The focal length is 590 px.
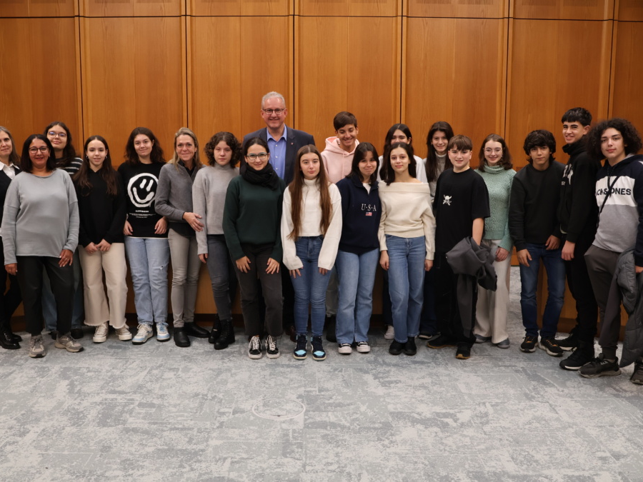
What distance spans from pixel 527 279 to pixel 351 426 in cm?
183

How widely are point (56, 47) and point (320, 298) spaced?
471 cm

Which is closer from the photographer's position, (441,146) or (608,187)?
(608,187)

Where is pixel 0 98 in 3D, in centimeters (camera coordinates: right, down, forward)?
(-363, -160, 669)

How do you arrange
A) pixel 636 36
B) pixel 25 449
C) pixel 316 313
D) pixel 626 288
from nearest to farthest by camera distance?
pixel 25 449, pixel 626 288, pixel 316 313, pixel 636 36

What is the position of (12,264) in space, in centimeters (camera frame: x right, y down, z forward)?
(-199, 15, 381)

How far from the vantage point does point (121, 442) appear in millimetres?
2744

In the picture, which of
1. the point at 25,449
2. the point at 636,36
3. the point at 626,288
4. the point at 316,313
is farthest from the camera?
the point at 636,36

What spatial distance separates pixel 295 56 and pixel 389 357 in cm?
383

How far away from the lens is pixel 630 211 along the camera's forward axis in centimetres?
335

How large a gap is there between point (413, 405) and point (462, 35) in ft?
15.5

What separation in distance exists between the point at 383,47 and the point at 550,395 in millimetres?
4402

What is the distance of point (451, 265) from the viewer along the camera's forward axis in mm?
3777

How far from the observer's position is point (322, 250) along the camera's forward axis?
381 cm

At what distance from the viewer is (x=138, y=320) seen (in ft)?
14.1

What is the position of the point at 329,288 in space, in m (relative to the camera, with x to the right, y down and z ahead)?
(0.05, 0.34, 4.25)

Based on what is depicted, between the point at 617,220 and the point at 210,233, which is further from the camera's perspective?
the point at 210,233

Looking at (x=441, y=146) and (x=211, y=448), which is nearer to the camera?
(x=211, y=448)

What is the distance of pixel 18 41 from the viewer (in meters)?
6.60

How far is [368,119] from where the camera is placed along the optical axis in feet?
21.7

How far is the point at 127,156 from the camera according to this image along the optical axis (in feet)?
13.8

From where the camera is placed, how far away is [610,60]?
21.6 feet

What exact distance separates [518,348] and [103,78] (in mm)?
5153
